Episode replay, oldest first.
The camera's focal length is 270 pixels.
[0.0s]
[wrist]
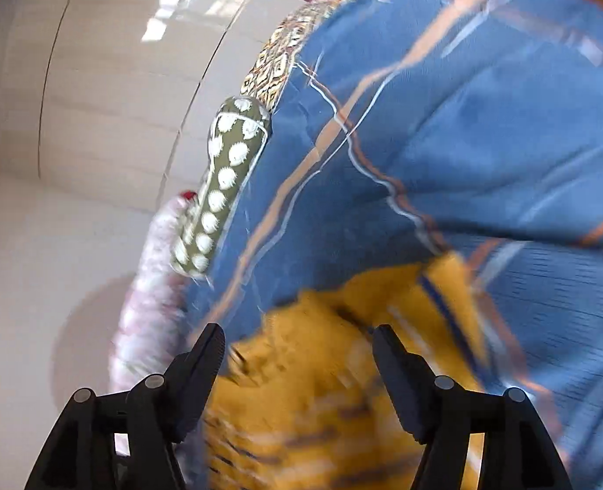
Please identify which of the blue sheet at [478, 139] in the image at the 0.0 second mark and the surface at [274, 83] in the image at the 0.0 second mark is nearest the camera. The blue sheet at [478, 139] in the image at the 0.0 second mark.
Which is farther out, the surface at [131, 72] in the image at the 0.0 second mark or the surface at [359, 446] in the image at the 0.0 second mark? The surface at [131, 72] in the image at the 0.0 second mark.
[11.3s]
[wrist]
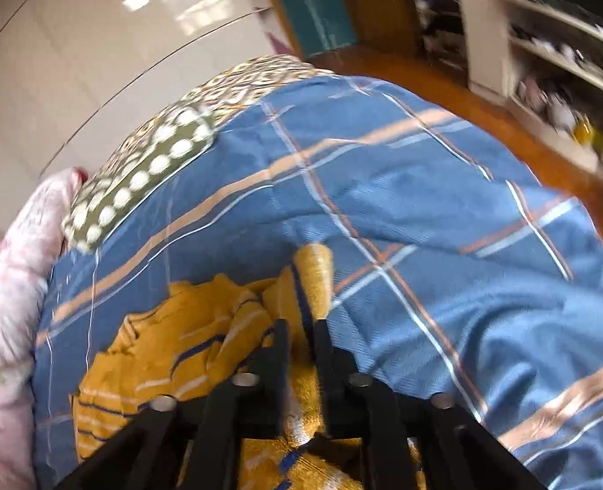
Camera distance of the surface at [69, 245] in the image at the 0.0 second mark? 152.8 centimetres.
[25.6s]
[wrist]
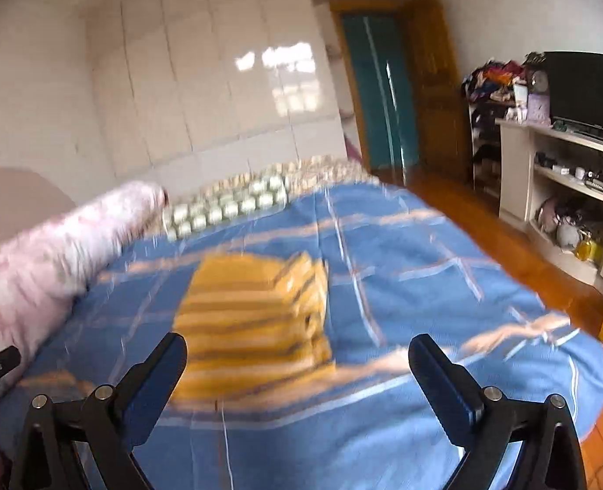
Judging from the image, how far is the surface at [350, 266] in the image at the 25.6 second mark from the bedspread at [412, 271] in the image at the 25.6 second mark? 10.9 centimetres.
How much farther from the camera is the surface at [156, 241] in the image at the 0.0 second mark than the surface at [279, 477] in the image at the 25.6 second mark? 83.4 centimetres.
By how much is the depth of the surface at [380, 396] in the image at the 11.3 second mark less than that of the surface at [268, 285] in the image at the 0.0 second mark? 27.4 centimetres.
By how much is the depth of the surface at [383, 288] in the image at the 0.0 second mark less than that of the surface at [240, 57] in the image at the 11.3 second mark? 141.1 centimetres.
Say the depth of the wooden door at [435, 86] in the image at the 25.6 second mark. 222.6 centimetres.
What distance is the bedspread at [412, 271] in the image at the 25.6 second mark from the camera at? 41.3 centimetres.
